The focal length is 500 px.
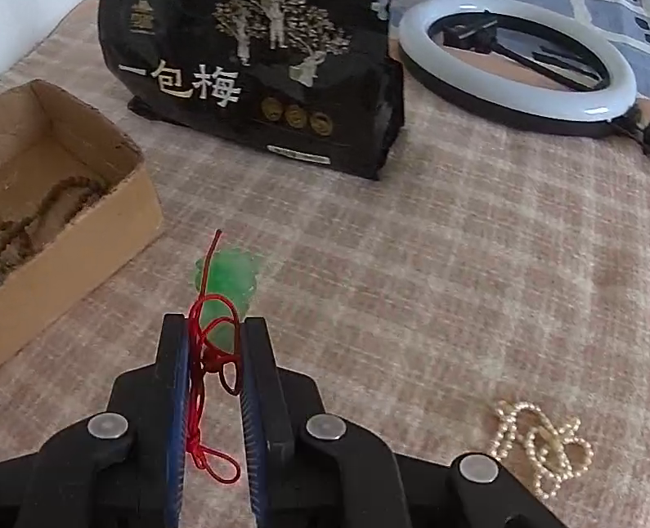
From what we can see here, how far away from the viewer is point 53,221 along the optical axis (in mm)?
305

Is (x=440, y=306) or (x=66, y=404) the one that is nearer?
(x=66, y=404)

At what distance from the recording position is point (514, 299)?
287 mm

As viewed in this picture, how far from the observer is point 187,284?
29.3 centimetres

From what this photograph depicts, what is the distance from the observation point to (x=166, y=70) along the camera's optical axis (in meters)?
0.342

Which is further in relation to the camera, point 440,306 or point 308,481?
point 440,306

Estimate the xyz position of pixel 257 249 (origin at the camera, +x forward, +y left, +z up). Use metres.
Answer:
(0.309, 0.041, 0.009)

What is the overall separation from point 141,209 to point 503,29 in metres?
0.449

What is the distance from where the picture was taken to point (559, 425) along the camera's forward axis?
0.789 feet

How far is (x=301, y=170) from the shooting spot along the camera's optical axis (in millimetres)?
353

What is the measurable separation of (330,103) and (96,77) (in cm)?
27.5

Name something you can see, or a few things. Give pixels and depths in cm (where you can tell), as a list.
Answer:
- ring light (521,72)
- green pendant (230,272)
- pearl necklace (541,444)
- red cord (202,391)
- black snack bag (255,68): 32.0 cm

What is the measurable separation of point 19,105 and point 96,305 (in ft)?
0.607

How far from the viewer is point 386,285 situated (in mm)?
294

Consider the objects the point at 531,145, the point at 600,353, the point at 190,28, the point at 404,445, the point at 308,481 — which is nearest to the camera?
the point at 308,481

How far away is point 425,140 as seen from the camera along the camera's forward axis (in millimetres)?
372

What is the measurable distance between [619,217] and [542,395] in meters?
0.159

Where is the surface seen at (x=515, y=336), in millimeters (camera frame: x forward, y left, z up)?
(273, -110, -43)
